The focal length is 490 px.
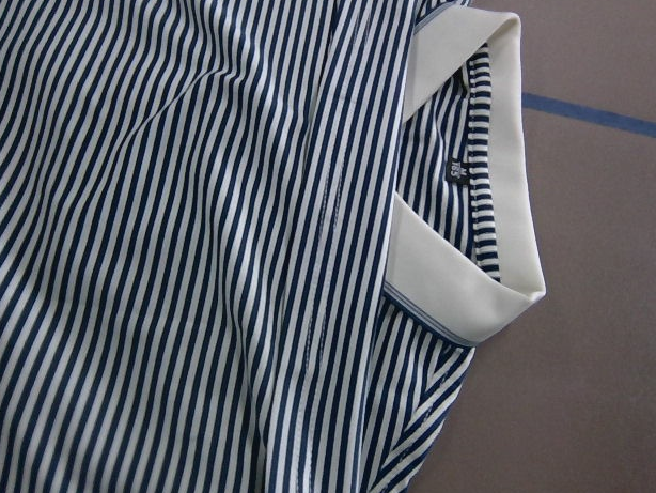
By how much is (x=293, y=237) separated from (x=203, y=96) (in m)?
0.091

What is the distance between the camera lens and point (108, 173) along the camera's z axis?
246 millimetres

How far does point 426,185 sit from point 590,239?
9.5cm

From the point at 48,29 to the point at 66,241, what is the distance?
0.123 metres

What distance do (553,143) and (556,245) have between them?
6.1 cm

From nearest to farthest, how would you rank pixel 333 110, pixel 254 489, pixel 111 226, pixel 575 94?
1. pixel 254 489
2. pixel 111 226
3. pixel 333 110
4. pixel 575 94

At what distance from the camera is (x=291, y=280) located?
238mm

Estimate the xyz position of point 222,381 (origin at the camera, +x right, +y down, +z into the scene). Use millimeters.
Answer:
(-48, 62, 227)

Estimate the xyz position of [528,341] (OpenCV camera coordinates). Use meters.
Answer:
(0.101, 0.048, 0.251)

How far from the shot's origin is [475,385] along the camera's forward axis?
0.241 m

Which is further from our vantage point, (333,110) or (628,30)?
(628,30)

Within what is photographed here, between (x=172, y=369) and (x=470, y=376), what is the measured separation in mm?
142

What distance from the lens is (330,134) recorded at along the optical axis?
0.258m

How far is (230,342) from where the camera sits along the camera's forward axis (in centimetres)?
23.1

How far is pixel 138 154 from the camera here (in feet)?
0.814

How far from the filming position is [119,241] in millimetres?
238

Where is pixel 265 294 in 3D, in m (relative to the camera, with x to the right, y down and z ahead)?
(-0.030, 0.023, 0.235)

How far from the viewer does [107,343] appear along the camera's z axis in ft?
0.740

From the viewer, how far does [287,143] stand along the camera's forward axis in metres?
0.255

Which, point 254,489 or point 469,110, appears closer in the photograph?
point 254,489

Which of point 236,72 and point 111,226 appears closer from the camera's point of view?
point 111,226

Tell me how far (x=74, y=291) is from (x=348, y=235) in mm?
132

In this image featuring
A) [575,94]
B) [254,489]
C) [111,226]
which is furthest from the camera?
[575,94]
